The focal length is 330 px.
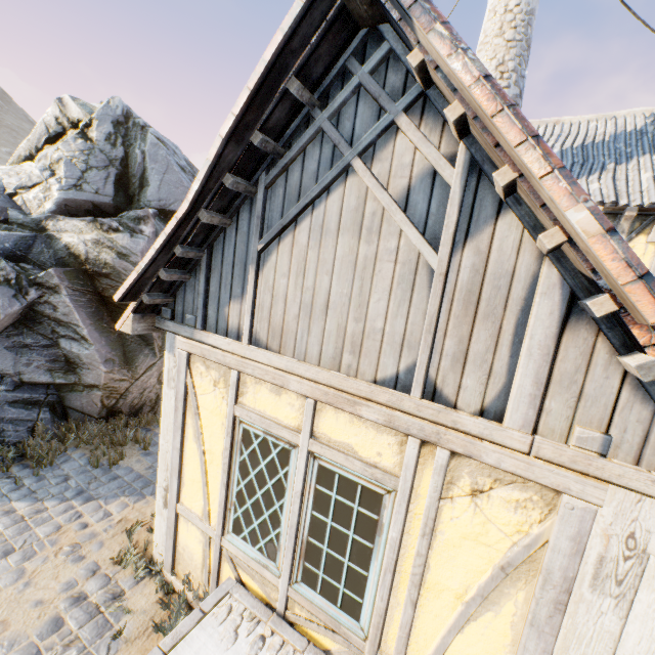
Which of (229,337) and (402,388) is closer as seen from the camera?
(402,388)

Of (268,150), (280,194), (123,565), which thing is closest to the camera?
(268,150)

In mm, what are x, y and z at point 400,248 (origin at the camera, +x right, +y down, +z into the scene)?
(505, -548, 2262)

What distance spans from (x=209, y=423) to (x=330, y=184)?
2.57 m

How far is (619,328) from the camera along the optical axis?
168cm

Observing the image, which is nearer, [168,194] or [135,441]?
[135,441]

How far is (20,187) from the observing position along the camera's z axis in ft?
22.3

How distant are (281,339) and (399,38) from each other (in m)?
2.27

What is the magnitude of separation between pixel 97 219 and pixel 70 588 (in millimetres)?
6284

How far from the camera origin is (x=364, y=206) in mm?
2371

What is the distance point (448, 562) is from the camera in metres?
2.23

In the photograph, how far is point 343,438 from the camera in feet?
8.46

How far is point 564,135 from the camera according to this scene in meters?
8.38

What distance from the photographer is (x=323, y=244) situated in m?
2.56

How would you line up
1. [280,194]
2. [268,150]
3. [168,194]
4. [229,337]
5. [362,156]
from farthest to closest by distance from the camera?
[168,194] > [229,337] > [280,194] > [268,150] > [362,156]

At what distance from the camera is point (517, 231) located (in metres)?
1.91

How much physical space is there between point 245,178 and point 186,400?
2.33 meters

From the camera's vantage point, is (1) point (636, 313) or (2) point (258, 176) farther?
(2) point (258, 176)

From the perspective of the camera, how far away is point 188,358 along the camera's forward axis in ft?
11.3

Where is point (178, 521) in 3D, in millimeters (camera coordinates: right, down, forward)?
(-1715, 2233, 3771)

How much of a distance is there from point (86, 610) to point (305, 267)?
4322 mm

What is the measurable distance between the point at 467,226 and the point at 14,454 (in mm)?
7589

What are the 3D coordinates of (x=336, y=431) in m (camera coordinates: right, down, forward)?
(0.07, 0.83, 2.61)
